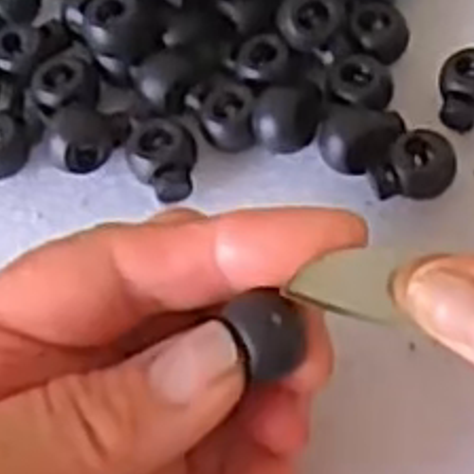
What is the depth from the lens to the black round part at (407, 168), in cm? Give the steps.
Edges: (369, 171), (456, 171)
Physical size parallel to the image plane ≈ 2.2 cm
Apparent size = 456 − 369 = 87 px
Focal length ≈ 1260 px
Distance = focal length × physical size / apparent size = 1260 × 2.2 / 87 = 31.9 cm
